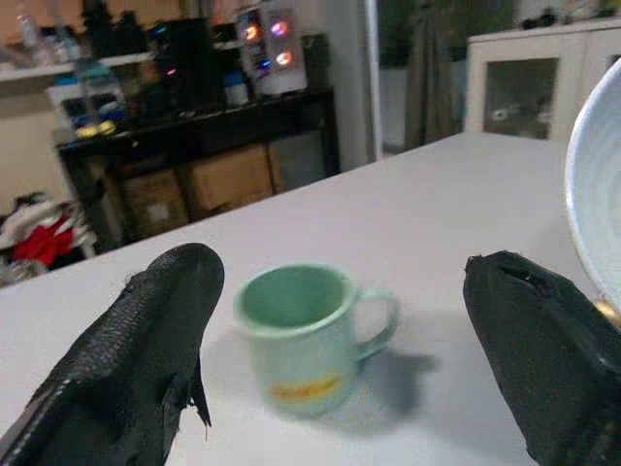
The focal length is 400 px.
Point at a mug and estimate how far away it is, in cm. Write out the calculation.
Location: (296, 308)
Endpoints: (303, 264), (344, 398)
Span in the image = sqrt((344 - 303)**2 + (398 - 264)**2) = 140 px
Physical span ~ 10.3 cm
Depth = focal length * physical span / span in the image = 400 * 10.3 / 140 = 29.4 cm
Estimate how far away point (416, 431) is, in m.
0.252
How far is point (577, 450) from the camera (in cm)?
6.2
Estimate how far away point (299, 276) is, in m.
0.312
